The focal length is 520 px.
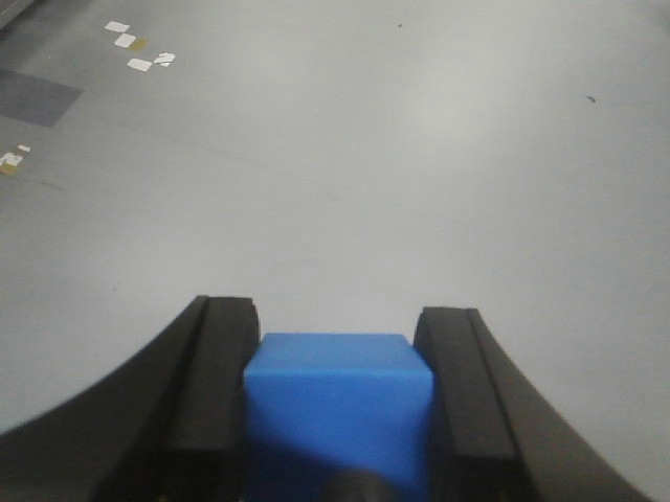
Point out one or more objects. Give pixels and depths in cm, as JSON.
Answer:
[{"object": "blue block", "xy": [337, 402], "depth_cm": 9.1}]

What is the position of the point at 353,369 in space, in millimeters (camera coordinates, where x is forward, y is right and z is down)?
(92, 5, 25)

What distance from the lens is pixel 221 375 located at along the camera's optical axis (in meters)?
0.088

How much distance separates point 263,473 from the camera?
9.3 centimetres

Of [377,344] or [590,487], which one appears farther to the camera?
[377,344]

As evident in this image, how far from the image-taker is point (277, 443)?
93 mm

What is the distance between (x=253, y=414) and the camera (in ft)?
0.300

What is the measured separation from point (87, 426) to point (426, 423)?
0.178 feet

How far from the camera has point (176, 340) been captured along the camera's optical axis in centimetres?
9.4

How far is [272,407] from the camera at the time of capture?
0.300ft

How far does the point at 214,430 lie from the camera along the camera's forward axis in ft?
0.254

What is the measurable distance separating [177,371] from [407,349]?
4.8 centimetres

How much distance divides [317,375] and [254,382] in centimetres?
1.1

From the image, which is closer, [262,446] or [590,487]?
[590,487]

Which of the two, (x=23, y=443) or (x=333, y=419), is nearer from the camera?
(x=23, y=443)

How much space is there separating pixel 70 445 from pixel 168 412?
1.5 cm

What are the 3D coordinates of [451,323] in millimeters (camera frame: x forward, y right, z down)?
(103, 26, 19)

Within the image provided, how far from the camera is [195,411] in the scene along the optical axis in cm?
8.1
